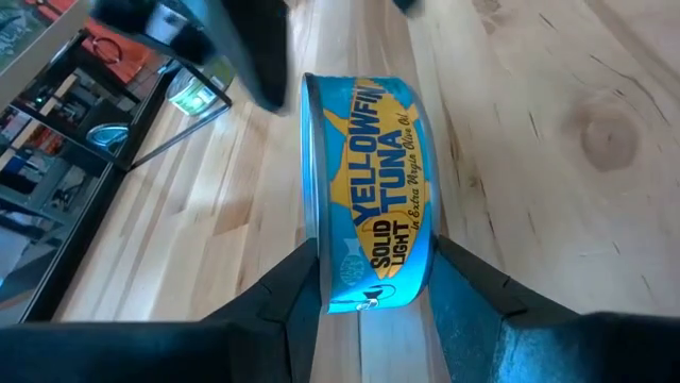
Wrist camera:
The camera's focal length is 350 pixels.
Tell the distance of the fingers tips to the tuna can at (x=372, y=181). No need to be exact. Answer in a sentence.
The tuna can at (x=372, y=181) sits 1 inch from the gripper's fingertips.

